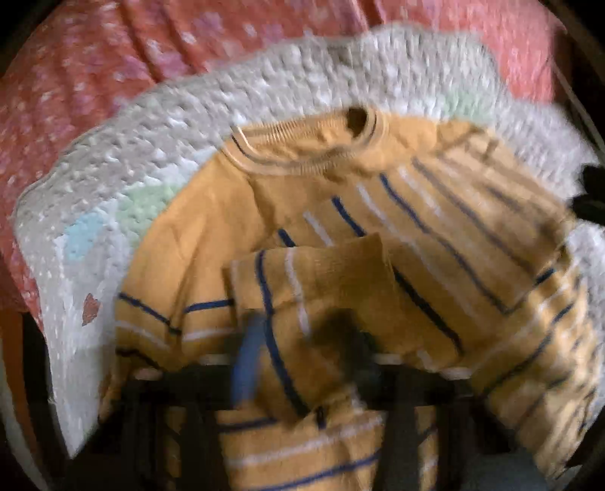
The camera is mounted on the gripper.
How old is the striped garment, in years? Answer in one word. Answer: Unknown
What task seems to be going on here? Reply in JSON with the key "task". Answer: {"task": "folding a garment"}
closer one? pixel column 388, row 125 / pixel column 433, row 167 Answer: Pixel column 433, row 167.
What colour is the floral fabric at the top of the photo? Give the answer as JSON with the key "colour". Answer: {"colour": "red"}
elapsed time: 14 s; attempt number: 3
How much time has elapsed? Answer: The elapsed time is 14 s.
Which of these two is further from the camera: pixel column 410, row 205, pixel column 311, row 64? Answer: Pixel column 311, row 64.
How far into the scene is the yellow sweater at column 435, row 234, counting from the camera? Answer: Roughly 0.139 meters.
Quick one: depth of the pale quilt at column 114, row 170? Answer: Roughly 0.184 meters.
